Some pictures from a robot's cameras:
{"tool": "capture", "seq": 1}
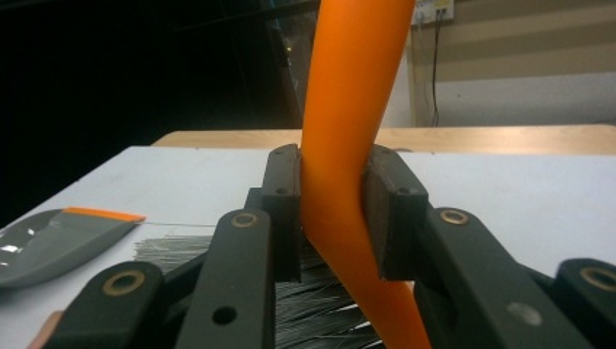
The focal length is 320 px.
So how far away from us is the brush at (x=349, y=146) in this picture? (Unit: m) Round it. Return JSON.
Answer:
{"answer_m": 0.09}
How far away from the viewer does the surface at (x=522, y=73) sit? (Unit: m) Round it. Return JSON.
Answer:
{"answer_m": 1.27}
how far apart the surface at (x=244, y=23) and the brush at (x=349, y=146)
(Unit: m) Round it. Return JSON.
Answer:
{"answer_m": 1.49}
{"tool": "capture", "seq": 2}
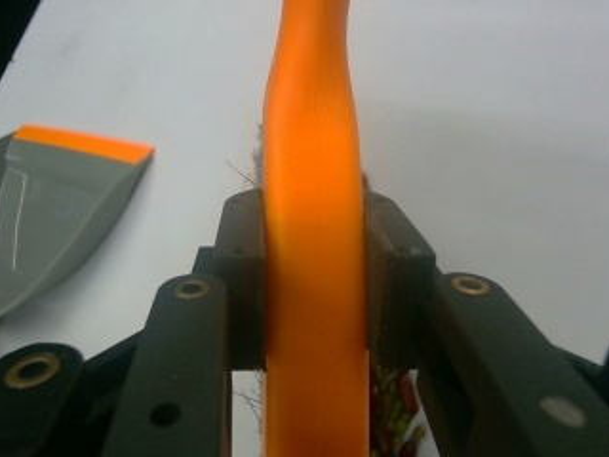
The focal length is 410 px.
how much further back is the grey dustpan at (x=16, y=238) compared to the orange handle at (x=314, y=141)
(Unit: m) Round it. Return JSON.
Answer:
{"answer_m": 0.22}
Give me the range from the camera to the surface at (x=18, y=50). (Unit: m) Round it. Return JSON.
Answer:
{"answer_m": 0.40}
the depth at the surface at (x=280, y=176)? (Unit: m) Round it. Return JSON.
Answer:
{"answer_m": 0.08}
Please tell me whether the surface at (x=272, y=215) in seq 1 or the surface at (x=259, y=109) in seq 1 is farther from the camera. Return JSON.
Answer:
{"answer": "surface at (x=259, y=109) in seq 1"}
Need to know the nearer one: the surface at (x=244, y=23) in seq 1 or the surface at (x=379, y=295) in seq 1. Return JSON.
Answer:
{"answer": "surface at (x=379, y=295) in seq 1"}
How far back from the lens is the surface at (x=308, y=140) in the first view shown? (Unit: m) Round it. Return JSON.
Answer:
{"answer_m": 0.09}
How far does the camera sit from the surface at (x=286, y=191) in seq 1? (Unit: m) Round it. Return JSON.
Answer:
{"answer_m": 0.08}
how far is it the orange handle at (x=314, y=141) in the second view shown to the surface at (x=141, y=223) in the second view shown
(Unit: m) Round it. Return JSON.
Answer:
{"answer_m": 0.21}
